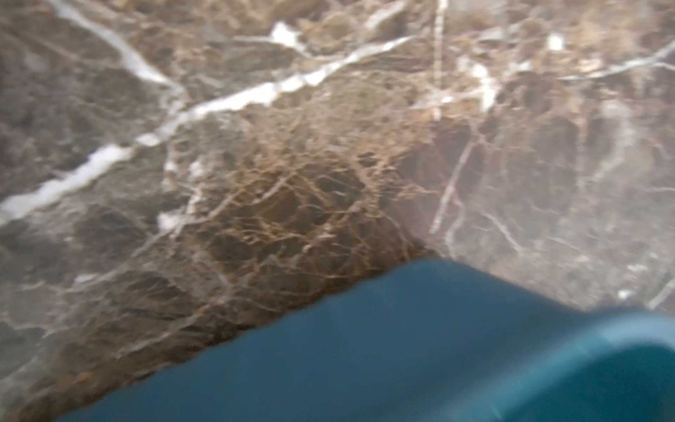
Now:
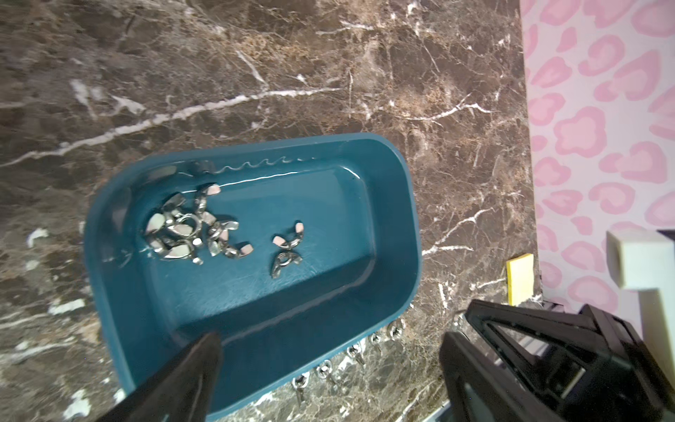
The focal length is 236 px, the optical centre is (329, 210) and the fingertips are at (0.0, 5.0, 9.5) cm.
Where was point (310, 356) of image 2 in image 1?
out of view
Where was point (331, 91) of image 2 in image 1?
[383, 55]
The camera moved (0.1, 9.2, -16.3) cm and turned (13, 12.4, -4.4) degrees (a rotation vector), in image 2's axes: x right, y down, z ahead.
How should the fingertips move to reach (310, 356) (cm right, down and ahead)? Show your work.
Same point in image 1: out of view, so can't triangulate
Estimated depth ≈ 19.8 cm
Right of the camera ≈ -1.6 cm
Down from the camera ≈ 11.5 cm
Offset = (right, down, depth) − fingertips = (-1.6, 11.5, 19.8) − (0.0, 5.0, 9.5) = (-1.6, 6.5, 10.3) cm
Is that point where the fingertips would close? no
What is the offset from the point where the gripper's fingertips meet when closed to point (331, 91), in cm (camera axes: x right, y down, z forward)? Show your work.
Same point in image 1: (383, 55)
Lens distortion: small, but non-square pixels can throw off triangulation
Estimated depth ≈ 26.6 cm
Right of the camera ≈ 0.2 cm
Down from the camera ≈ -12.5 cm
Offset = (right, down, depth) − fingertips = (0.2, -12.5, 26.6) − (0.0, 5.0, 9.5) = (0.2, -17.5, 17.1) cm
Is that point where the fingertips would close? no
